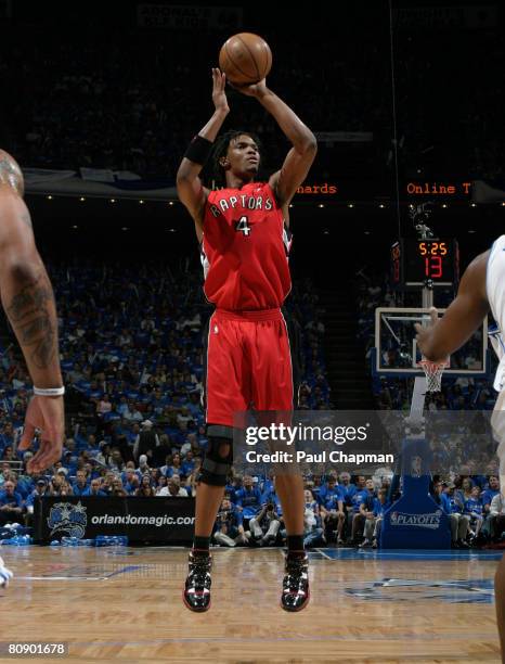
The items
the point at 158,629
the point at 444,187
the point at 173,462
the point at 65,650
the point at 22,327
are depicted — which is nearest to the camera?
the point at 22,327

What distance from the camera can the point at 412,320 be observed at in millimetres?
16234

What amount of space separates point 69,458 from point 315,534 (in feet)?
19.5

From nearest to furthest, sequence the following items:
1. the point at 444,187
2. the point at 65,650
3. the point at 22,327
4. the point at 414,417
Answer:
the point at 22,327
the point at 65,650
the point at 414,417
the point at 444,187

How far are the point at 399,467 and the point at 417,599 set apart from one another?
8.71 meters

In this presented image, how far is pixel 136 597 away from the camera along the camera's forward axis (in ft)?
24.7

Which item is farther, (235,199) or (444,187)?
(444,187)

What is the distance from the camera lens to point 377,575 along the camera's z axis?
10.1 m

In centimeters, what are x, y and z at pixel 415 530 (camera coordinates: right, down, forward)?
(275, 334, 1534)

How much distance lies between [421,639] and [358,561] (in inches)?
294

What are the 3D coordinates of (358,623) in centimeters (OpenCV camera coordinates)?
(68, 187, 586)

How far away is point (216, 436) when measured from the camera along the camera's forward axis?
5.42 meters

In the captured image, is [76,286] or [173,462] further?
[76,286]

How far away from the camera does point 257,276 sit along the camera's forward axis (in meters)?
5.64

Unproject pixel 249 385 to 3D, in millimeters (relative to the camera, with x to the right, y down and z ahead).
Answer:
(-17, 331, 5609)

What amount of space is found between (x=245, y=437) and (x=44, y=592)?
9.34 meters

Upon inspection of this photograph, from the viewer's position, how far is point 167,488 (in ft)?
54.1

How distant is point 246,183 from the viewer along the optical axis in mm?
5945

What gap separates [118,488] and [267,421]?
446 inches

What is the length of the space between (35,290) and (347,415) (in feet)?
70.6

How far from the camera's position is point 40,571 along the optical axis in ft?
33.5

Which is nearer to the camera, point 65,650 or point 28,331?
point 28,331

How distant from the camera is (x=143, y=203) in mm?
24797
